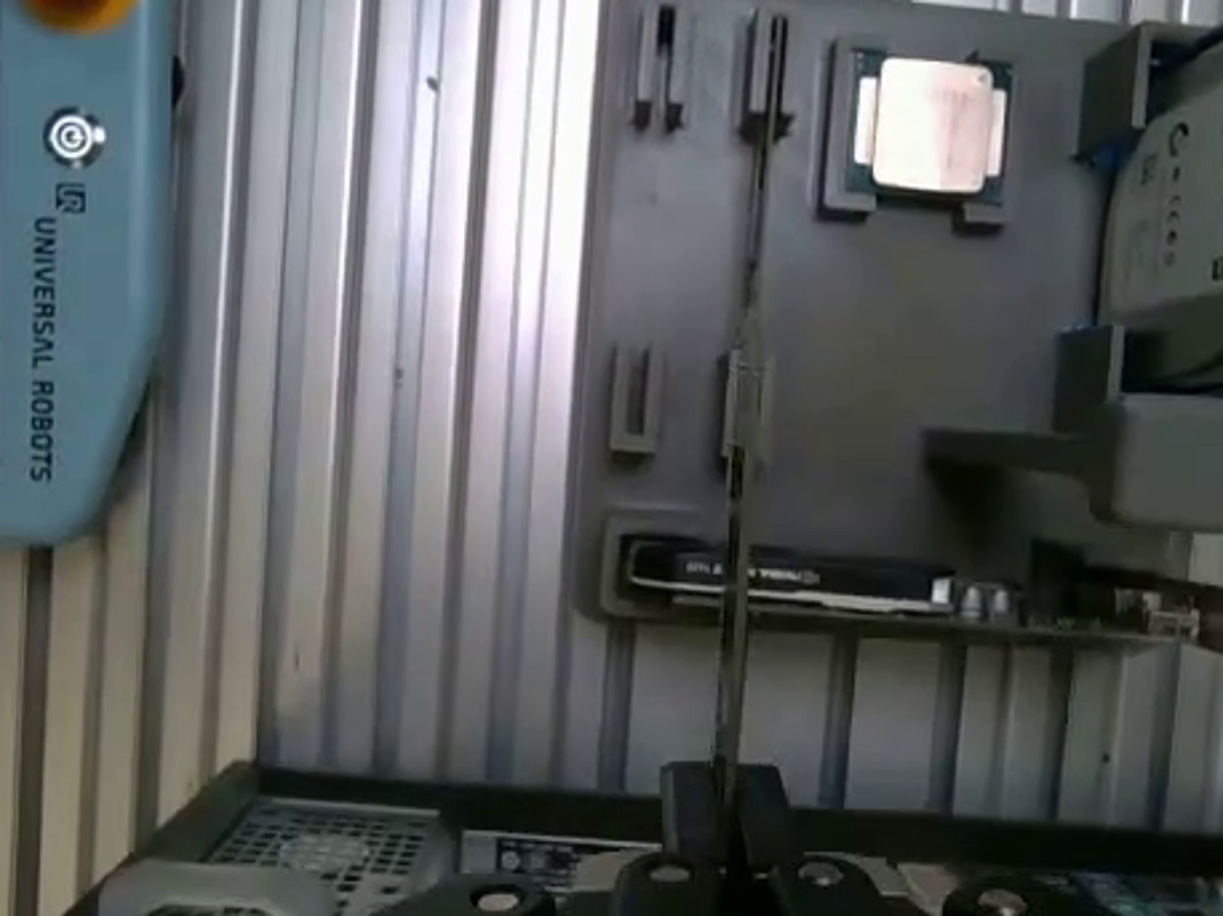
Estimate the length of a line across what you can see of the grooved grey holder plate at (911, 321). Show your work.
Physical size ≈ 17.5 cm
Edges: (584, 302), (1096, 262)
Size in pixels = √((1096 − 584)² + (302 − 262)²) = 514 px
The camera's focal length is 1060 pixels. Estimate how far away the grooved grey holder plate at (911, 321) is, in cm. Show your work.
Distance from the camera = focal length × physical size / size in pixels = 1060 × 17.5 / 514 = 36.1 cm
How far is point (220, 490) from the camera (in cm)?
35.6
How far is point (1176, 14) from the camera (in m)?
0.37
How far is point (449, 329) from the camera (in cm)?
35.9
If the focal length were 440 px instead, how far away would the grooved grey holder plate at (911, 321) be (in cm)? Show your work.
Distance from the camera = focal length × physical size / size in pixels = 440 × 17.5 / 514 = 15.0 cm
